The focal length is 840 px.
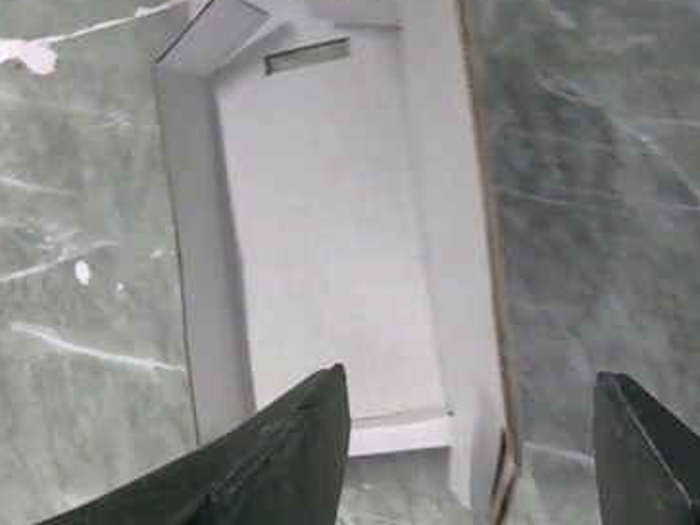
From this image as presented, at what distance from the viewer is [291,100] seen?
0.939 feet

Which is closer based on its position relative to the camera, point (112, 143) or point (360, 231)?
point (360, 231)

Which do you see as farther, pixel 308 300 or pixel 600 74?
pixel 308 300

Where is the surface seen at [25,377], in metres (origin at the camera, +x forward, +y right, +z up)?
(0.311, -0.110, -0.040)

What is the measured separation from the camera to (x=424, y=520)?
0.843ft

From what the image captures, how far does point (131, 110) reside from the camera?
1.008ft

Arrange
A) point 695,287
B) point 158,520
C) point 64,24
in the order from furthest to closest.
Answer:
point 64,24 → point 695,287 → point 158,520

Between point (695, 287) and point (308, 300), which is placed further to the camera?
point (308, 300)

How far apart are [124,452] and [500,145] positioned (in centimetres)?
16.2

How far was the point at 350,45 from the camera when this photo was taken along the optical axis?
11.06 inches

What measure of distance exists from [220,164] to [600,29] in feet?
0.435

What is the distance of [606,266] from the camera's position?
9.63 inches

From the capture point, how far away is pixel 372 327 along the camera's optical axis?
26.9 centimetres

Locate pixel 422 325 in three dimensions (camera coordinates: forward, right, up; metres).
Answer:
(0.263, 0.023, -0.020)

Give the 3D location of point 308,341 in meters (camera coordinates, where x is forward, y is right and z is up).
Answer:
(0.276, -0.012, -0.026)

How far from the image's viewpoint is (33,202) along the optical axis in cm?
31.7

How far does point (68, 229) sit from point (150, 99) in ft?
0.177

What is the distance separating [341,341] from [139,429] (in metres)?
0.077

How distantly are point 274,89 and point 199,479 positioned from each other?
0.207 metres

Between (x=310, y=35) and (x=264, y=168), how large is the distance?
0.047 metres

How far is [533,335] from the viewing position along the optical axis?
250 millimetres

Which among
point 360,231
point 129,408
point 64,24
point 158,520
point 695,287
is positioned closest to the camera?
point 158,520

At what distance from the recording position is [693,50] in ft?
0.792
